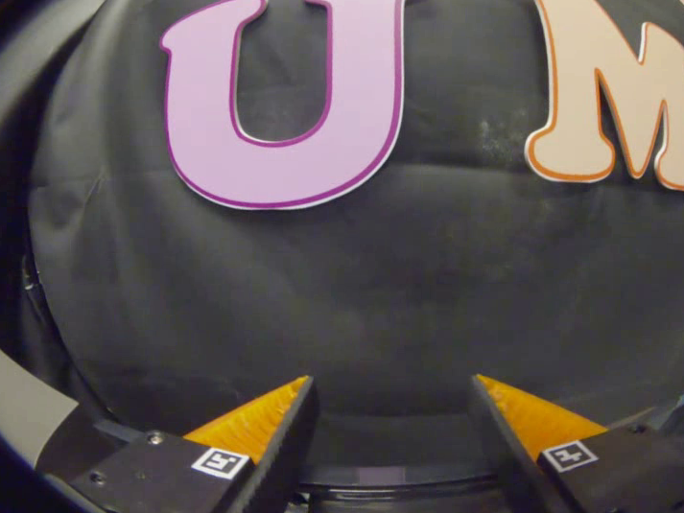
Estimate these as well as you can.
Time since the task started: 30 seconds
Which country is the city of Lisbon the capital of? Portugal
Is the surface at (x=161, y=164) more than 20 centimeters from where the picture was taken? Yes.
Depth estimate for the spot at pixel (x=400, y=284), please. 30.4 centimeters.
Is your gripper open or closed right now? The gripper is open.
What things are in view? A purple letter U, an orange-edged letter M, black fabric and gripper fingers
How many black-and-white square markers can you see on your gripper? There are two square markers on the gripper.
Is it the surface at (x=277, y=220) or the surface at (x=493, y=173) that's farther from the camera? The surface at (x=277, y=220).
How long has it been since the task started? It has been 30 seconds since the task started.
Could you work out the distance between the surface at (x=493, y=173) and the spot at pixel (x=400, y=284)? 15.1 centimeters.
